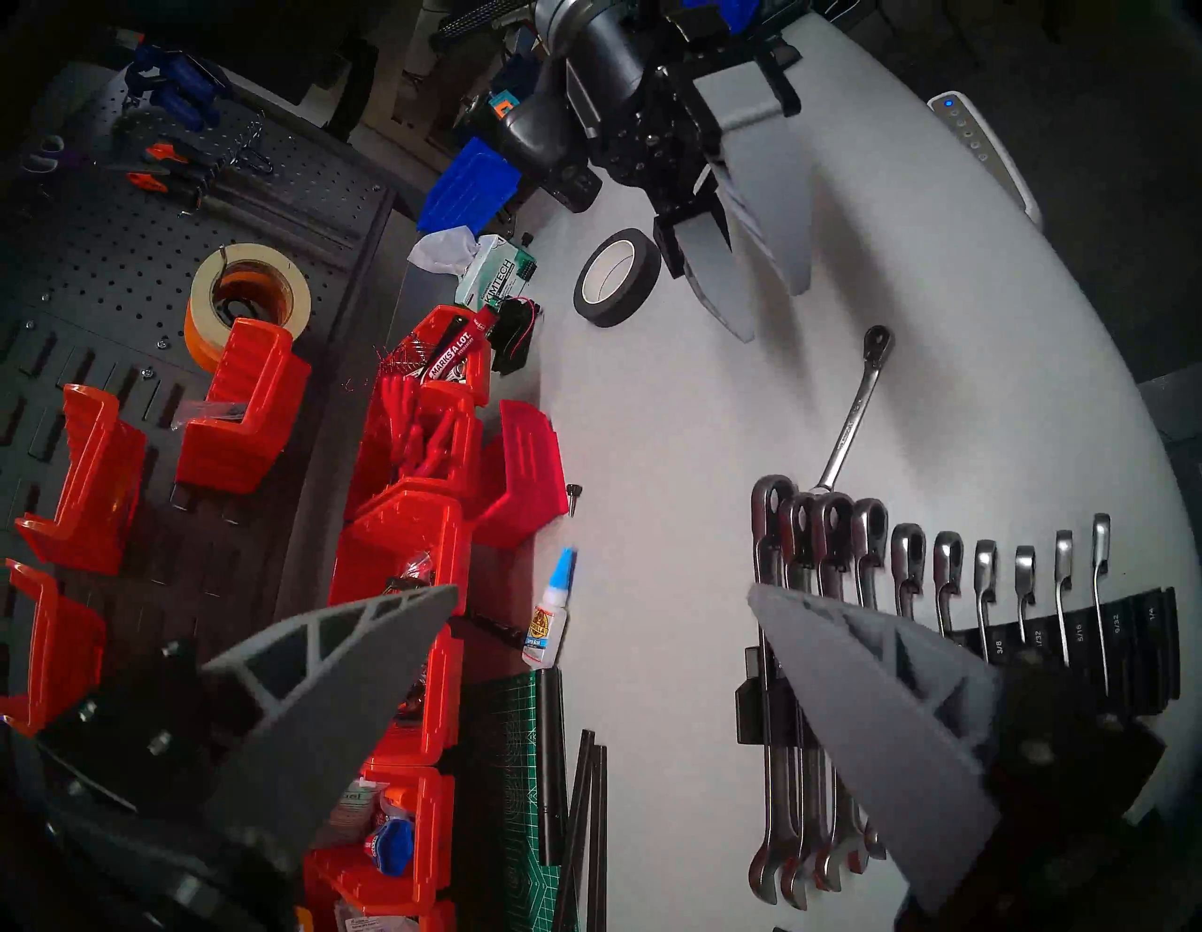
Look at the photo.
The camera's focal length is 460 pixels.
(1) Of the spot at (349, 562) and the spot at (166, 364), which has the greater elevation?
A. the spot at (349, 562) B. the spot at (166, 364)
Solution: B.
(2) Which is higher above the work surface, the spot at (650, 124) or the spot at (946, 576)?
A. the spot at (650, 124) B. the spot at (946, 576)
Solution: A.
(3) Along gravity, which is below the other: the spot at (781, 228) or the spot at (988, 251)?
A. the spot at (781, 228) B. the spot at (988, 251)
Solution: B.
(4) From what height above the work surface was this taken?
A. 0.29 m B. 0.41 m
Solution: A.
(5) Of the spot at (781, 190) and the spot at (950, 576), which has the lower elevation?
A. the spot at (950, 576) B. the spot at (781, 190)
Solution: A.
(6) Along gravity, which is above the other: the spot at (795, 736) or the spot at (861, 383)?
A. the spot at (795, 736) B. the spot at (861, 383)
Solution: A.
